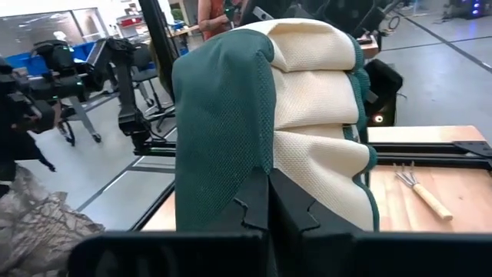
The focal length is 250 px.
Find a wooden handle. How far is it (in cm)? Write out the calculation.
Pixel: (433, 202)
Edges: (415, 184), (450, 220)
Apparent span = √((450 - 415)² + (220 - 184)²) = 50 px
Actual span ≈ 9.0 cm
Distance = focal length × actual span / apparent span = 250 × 9.0 / 50 = 45.0 cm
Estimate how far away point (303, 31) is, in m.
0.14
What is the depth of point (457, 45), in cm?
409.0
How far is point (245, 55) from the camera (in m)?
0.11
